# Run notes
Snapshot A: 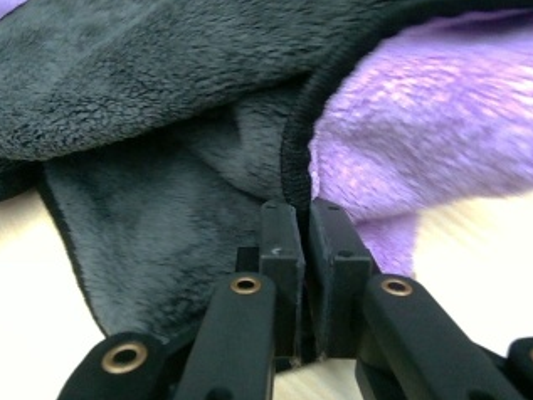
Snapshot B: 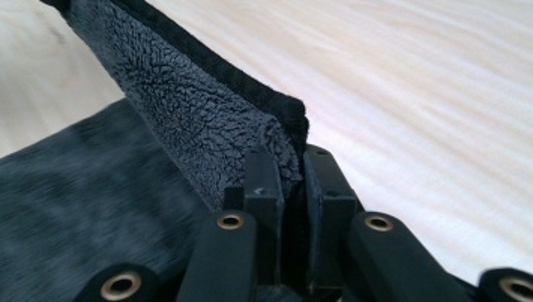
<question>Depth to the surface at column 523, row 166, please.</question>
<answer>191 millimeters</answer>
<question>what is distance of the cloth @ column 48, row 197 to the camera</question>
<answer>195 millimeters</answer>
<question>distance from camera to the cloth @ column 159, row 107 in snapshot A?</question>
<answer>96 millimeters</answer>
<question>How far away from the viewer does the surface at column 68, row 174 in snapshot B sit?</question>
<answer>201 millimeters</answer>
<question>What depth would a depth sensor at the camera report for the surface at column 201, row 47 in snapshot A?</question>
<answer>106 millimeters</answer>
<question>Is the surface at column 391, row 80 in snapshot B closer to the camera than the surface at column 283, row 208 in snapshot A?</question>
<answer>no</answer>
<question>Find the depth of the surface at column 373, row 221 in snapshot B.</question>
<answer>70 millimeters</answer>
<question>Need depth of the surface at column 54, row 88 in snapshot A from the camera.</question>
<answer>96 millimeters</answer>
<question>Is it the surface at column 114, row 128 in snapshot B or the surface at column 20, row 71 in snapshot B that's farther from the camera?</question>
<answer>the surface at column 20, row 71 in snapshot B</answer>
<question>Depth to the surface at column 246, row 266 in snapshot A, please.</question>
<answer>81 millimeters</answer>
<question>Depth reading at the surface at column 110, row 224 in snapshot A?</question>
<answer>118 millimeters</answer>
